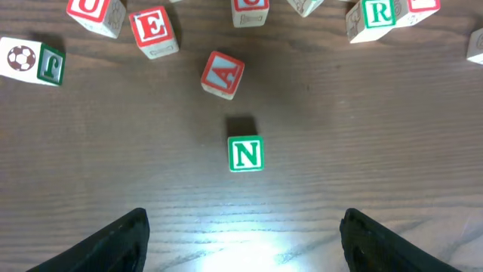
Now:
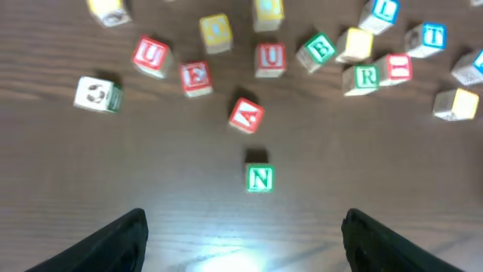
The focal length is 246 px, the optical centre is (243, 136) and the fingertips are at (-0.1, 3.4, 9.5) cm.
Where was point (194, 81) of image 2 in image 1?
[151, 33]
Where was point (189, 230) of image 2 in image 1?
[165, 226]
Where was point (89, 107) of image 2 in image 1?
[20, 79]
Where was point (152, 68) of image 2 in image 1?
[95, 21]
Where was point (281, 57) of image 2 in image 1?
out of view
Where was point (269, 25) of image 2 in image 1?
out of view
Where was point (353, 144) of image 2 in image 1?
[365, 105]
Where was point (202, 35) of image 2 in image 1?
out of view
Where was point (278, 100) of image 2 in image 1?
[265, 54]
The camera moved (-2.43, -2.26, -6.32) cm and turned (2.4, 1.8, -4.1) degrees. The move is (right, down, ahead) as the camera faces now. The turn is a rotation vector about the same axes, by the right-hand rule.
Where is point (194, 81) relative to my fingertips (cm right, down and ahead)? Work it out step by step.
Match in image 1: (151, 33)
Lens distortion: small
Without the rotation = (151, 33) rotated by (-2.4, -1.8, 4.1) degrees = (151, 37)
Disparity in y = 37 − 81 = -44 px
Pixels from centre = 37 − 136 = -99 px
Depth = (focal length × move down − pixels from centre × move ahead) / disparity = (246 × (-2.26) − (-99) × (-6.32)) / (-44) = (-555.96 − 625.68) / (-44) = -1181.64 / (-44) = 26.9 cm
Right of the camera = (x − centre x) × depth / focal length = (194 − 243) × 26.9 / 246 = -5.4 cm
Down from the camera = (y − centre y) × depth / focal length = (81 − 136) × 26.9 / 246 = -6.0 cm
Offset = (right, down, depth) − fingertips = (-5.4, -6.0, 26.9) − (-0.1, 3.4, 9.5) = (-5.3, -9.4, 17.4) cm
Is that point where the fingertips would close? no
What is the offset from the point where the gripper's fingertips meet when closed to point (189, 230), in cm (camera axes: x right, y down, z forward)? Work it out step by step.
Match in image 1: (165, 226)
Lens distortion: small
Without the rotation = (165, 226) rotated by (-2.4, -1.8, 4.1) degrees = (148, 233)
Disparity in x = 148 − 189 = -41 px
Pixels from centre = 148 − 243 = -95 px
Depth = (focal length × move right − pixels from centre × move ahead) / disparity = (246 × (-2.43) − (-95) × (-6.32)) / (-41) = (-597.78 − 600.4) / (-41) = -1198.18 / (-41) = 29.2 cm
Right of the camera = (x − centre x) × depth / focal length = (189 − 243) × 29.2 / 246 = -6.4 cm
Down from the camera = (y − centre y) × depth / focal length = (230 − 136) × 29.2 / 246 = 11.2 cm
Offset = (right, down, depth) − fingertips = (-6.4, 11.2, 29.2) − (-0.1, 3.4, 9.5) = (-6.3, 7.8, 19.7) cm
Is that point where the fingertips would close? no
